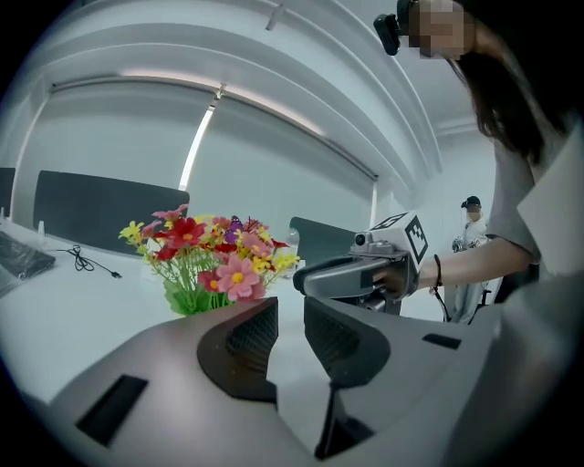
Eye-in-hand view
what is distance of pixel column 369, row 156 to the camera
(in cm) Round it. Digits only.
133

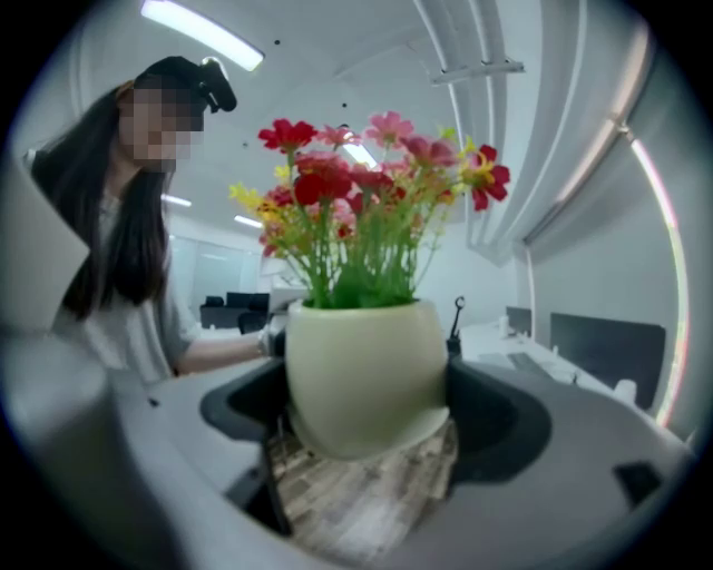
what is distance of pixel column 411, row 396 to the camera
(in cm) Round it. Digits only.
7

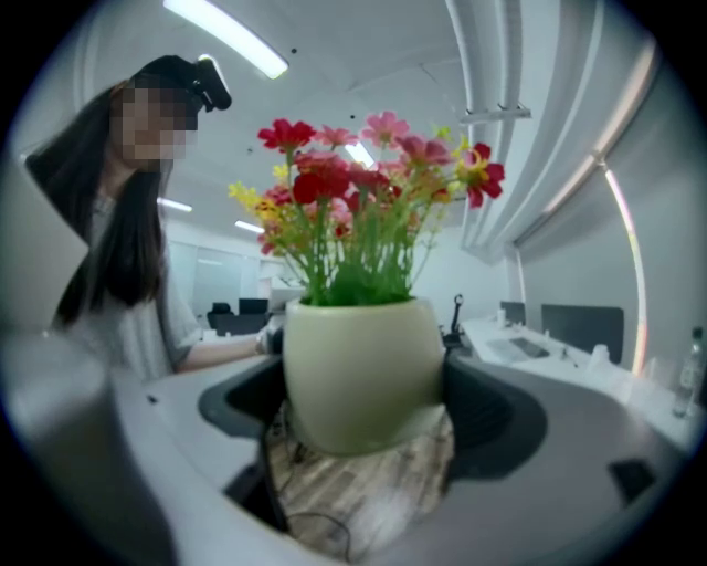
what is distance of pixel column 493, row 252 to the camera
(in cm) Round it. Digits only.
224

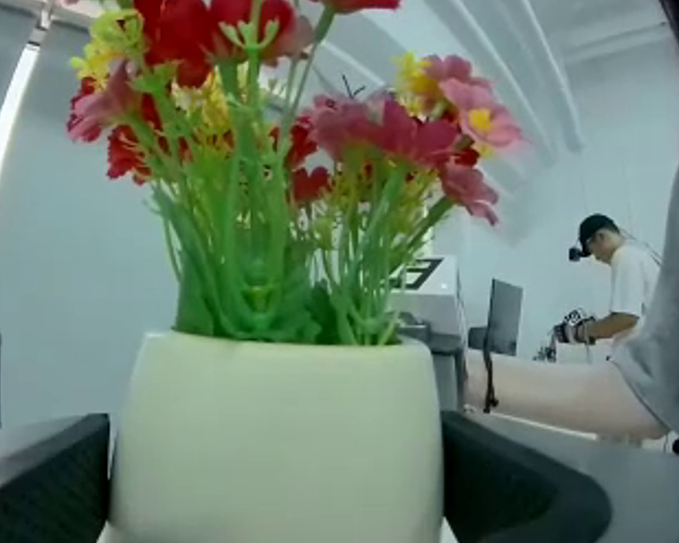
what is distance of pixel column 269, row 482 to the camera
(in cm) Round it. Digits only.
6

